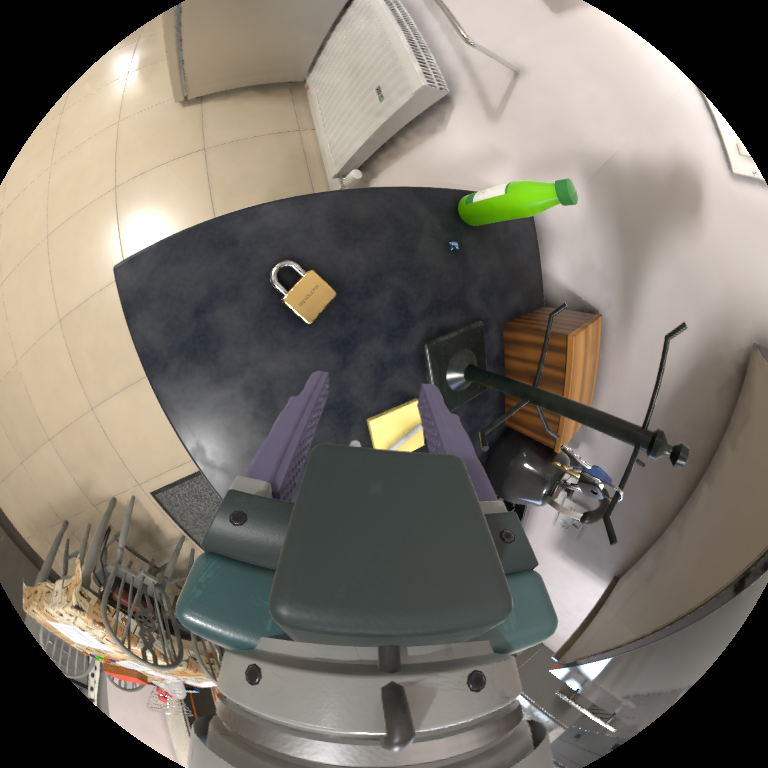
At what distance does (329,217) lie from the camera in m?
0.217

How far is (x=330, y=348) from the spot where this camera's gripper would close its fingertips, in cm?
11.0

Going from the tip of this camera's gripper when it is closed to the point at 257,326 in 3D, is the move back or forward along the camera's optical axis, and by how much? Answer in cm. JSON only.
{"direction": "forward", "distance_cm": 4.9}

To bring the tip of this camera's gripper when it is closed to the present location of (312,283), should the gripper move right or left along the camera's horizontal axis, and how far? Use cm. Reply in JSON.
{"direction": "left", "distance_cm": 5.8}

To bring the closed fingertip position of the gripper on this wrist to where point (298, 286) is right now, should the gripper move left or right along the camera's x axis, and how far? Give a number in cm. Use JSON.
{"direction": "left", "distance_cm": 7.0}

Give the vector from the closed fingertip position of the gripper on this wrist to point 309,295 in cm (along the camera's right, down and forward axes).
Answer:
(-6.1, -8.3, 5.1)

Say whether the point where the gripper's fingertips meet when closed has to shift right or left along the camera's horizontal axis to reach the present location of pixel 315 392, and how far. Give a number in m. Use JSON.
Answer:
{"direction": "left", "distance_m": 0.030}

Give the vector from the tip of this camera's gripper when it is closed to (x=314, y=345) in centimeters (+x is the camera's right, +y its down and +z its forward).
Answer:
(-6.3, -4.2, 8.2)

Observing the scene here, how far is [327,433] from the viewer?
28.4 centimetres

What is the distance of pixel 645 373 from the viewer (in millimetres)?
288

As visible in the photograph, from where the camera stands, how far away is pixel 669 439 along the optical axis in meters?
0.258

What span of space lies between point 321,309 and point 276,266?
0.058 metres

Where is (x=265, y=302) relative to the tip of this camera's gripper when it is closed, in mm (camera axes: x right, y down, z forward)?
(-103, -78, 46)

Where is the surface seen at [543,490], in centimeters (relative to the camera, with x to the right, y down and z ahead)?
(28.2, 18.8, 37.4)

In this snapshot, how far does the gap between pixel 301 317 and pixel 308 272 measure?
1.64 inches

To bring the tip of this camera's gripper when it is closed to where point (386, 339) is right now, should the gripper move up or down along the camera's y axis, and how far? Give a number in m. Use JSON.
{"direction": "up", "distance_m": 0.053}

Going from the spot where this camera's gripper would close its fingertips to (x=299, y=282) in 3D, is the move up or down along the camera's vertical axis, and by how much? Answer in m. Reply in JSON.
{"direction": "up", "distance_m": 0.094}

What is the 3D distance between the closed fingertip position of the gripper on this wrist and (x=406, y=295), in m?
0.159

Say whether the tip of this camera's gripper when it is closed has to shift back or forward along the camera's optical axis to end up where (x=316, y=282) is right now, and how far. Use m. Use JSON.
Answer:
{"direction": "forward", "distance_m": 0.050}

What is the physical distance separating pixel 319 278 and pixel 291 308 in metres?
0.037
